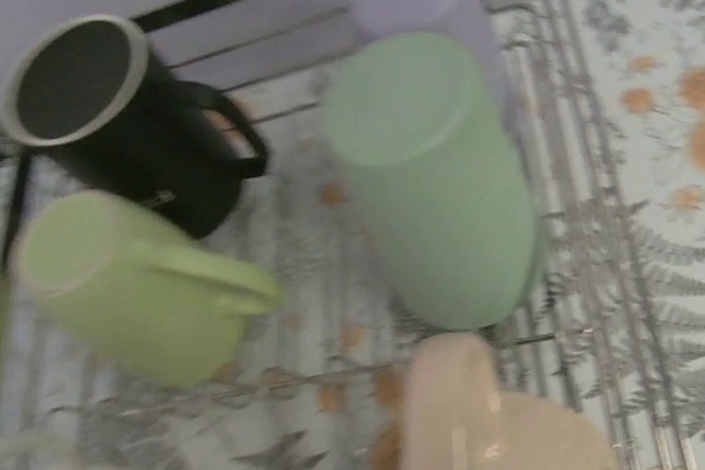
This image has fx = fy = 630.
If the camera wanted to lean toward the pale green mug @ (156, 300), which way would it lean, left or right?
left
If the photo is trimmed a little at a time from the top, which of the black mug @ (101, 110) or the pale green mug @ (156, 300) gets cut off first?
the black mug
